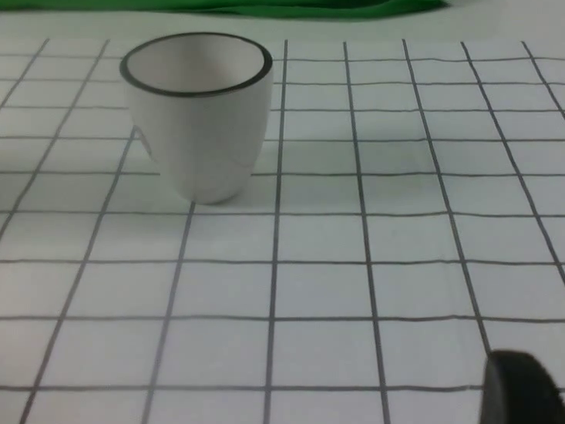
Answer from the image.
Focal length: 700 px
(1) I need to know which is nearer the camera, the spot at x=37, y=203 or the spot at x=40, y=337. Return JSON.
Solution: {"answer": "spot at x=40, y=337"}
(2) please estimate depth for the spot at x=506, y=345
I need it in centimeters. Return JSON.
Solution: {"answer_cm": 29.9}
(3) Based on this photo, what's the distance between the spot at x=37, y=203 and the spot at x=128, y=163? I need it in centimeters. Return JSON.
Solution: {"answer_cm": 5.8}
